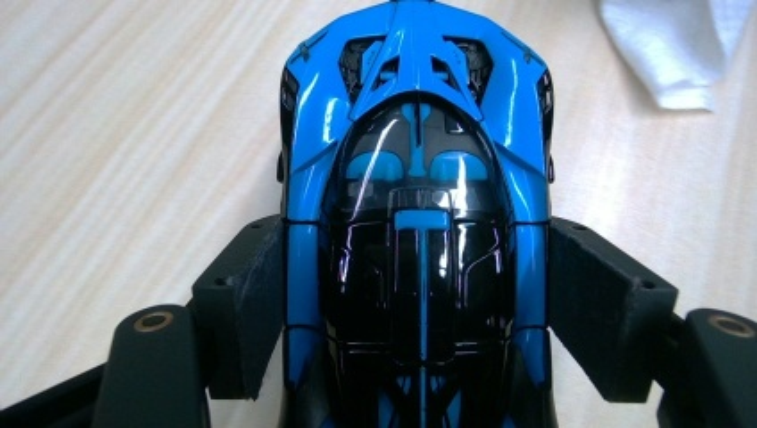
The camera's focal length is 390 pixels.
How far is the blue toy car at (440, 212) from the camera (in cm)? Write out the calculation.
Actual size ≈ 5.7 cm
Edge pixels: (283, 214), (549, 212)
Size in the image = √((549 - 283)² + (214 - 212)²) = 266 px
Distance = focal length · actual size / size in the image = 390 · 5.7 / 266 = 8.4 cm
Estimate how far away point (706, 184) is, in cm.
13.5
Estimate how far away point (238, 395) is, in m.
0.068
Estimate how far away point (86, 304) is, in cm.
13.1
